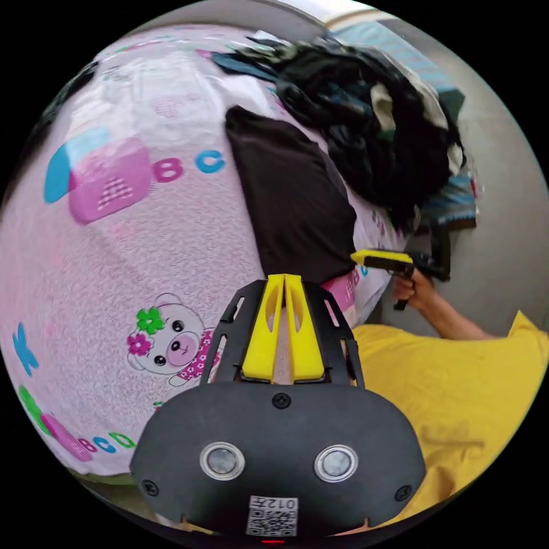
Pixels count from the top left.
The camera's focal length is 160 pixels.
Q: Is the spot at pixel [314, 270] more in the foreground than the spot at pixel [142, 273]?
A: no
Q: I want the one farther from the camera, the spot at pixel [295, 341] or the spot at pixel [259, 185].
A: the spot at pixel [259, 185]
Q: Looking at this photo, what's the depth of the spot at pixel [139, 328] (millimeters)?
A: 154mm
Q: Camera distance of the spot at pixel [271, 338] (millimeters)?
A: 76mm
